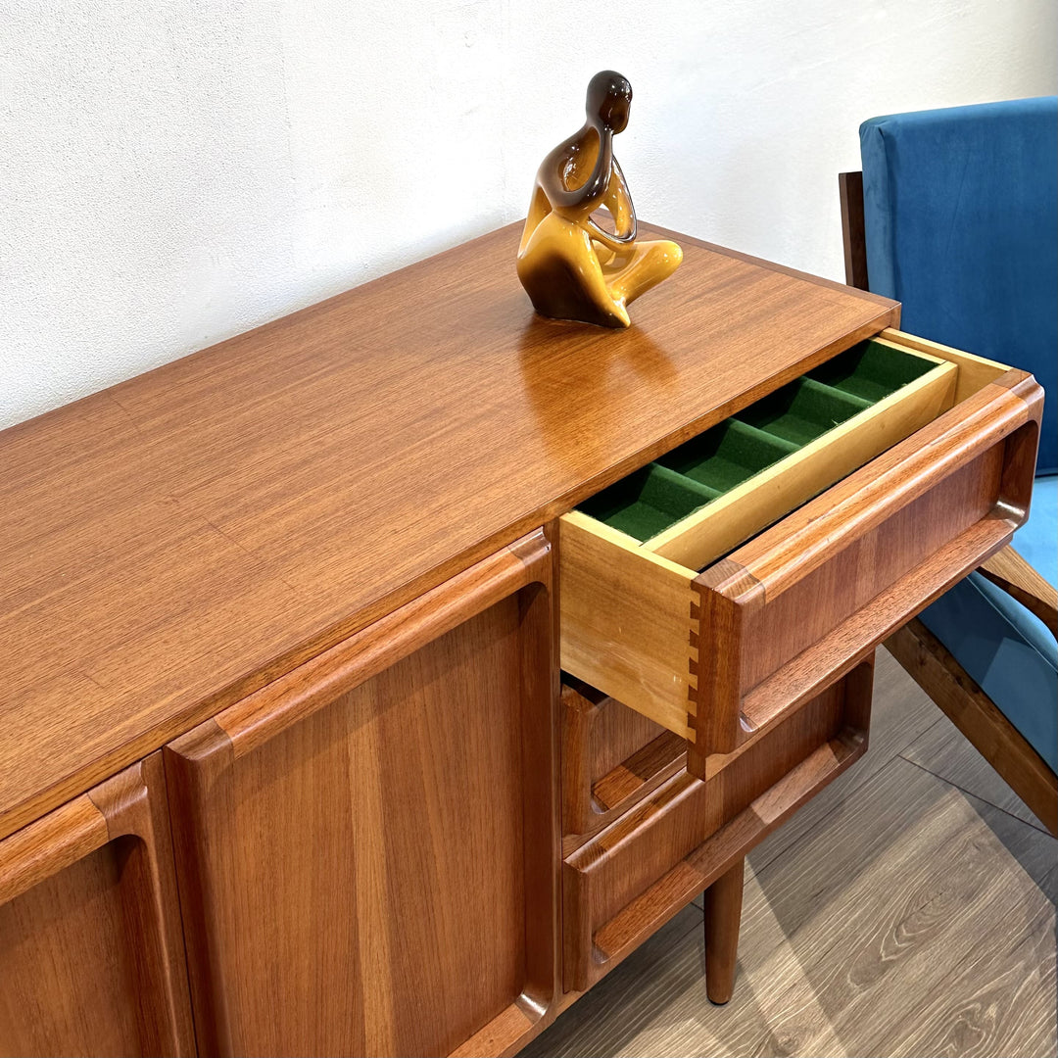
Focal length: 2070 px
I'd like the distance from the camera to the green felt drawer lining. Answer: Close to 6.1 feet.
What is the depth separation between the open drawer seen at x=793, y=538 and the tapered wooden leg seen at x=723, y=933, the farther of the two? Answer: The tapered wooden leg seen at x=723, y=933 sits 1.8 feet further back.
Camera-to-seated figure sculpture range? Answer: Maybe 6.3 feet.
